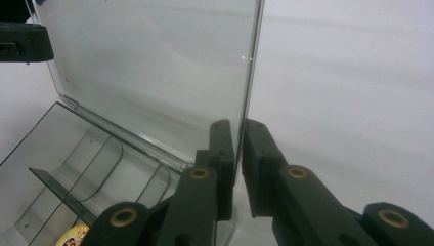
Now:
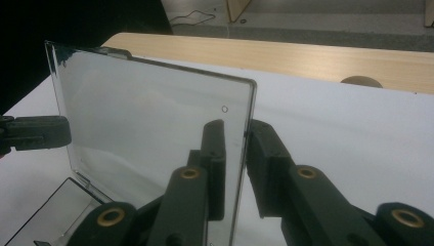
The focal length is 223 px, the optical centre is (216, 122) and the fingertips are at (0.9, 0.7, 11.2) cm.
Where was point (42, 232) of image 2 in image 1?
[36, 159]
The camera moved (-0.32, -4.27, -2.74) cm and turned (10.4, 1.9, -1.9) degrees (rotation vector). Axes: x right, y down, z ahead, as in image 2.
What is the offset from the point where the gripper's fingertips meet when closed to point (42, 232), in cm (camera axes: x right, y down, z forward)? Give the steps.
Match in image 1: (36, 159)
Lens distortion: small
With the camera's turn undone = (36, 159) rotated by (-10.4, -1.9, 1.9) degrees = (13, 197)
Parallax in y = 197 - 232 = -35 px
Pixels from centre = 197 - 122 = 75 px
Depth = (focal length · move down - pixels from centre · move ahead) / parallax = (223 · (-4.27) - 75 · (-2.74)) / (-35) = (-952.21 - (-205.5)) / (-35) = -746.71 / (-35) = 21.3 cm
Right of the camera ≈ -16.8 cm
Down from the camera ≈ 10.5 cm
Offset = (right, down, depth) - fingertips = (-16.8, 10.5, 21.3) - (0.9, 0.7, 11.2) = (-17.7, 9.8, 10.1) cm
Between the fingers? no
